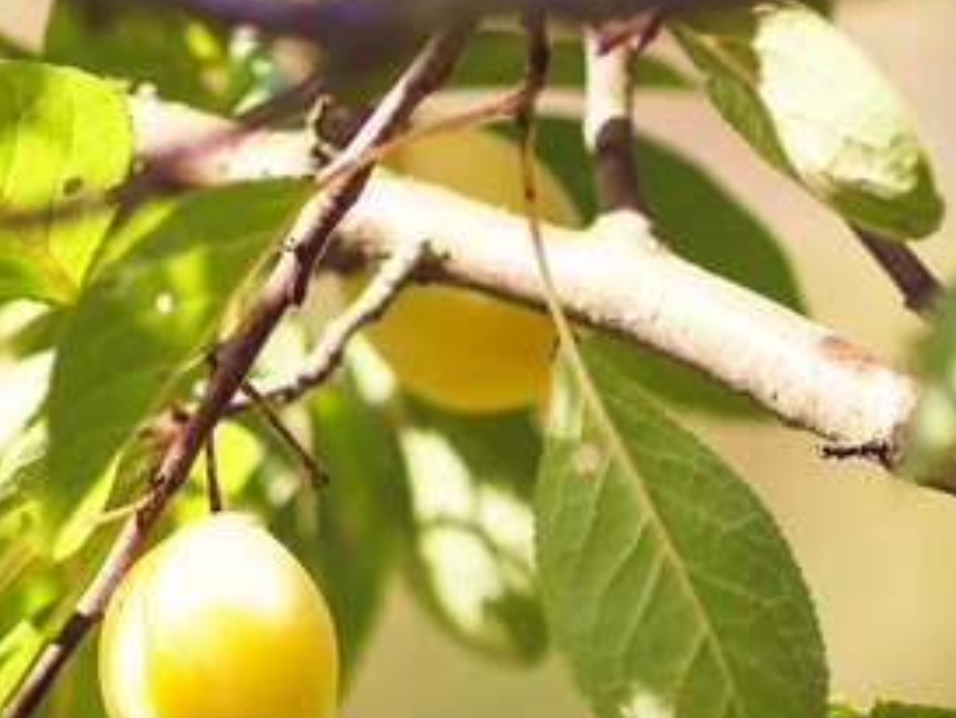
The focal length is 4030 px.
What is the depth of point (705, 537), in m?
0.414
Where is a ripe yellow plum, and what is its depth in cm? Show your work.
Position in the image: (467, 320)
Opposite edges: (467, 411), (478, 131)
Apparent span = sqrt((478 - 467)^2 + (411 - 131)^2) = 280 px
Actual span ≈ 3.6 cm
Distance = focal length * actual span / apparent span = 4030 * 3.6 / 280 = 51.8 cm
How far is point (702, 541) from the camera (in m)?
0.414
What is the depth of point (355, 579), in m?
0.583
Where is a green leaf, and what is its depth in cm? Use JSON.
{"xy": [677, 604], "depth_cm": 40.9}
